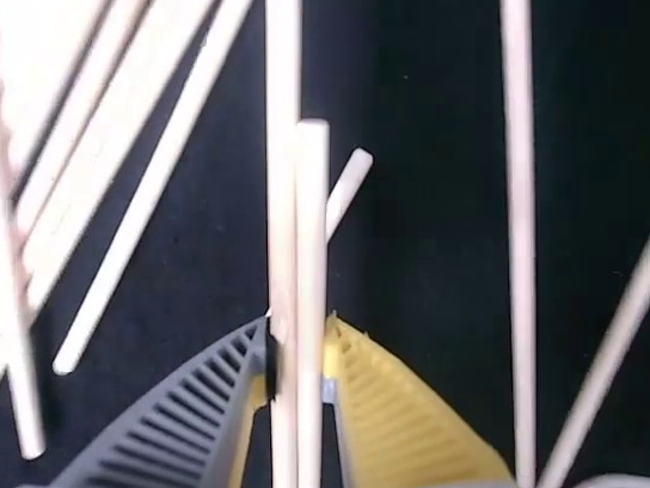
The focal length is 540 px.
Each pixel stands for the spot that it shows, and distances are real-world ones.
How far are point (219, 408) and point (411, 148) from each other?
93 millimetres

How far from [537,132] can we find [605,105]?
0.062 ft

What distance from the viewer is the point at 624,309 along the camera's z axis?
0.170 meters

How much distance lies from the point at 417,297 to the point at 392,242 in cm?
2.0

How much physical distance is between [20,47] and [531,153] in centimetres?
15.2

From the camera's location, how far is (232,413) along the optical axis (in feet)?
0.331

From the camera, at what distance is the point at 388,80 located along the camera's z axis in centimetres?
15.2

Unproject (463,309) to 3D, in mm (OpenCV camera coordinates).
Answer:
(44, 21, 173)

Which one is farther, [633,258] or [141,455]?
[633,258]

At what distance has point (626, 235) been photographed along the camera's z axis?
0.536ft

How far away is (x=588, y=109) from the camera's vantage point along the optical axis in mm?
153

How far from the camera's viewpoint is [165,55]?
15.7 centimetres

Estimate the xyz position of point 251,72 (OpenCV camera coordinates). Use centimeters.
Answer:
(-2.1, -4.9, 15.4)

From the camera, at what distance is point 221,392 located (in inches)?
4.16

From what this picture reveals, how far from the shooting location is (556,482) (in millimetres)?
186

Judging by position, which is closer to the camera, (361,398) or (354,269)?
(361,398)

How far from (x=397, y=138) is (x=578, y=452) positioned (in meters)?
0.123

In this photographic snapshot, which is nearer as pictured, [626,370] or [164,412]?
[164,412]

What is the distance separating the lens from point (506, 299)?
0.565 ft

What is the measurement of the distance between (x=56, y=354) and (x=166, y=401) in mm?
97

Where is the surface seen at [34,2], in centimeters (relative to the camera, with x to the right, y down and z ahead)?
(-8.3, -6.9, 15.6)
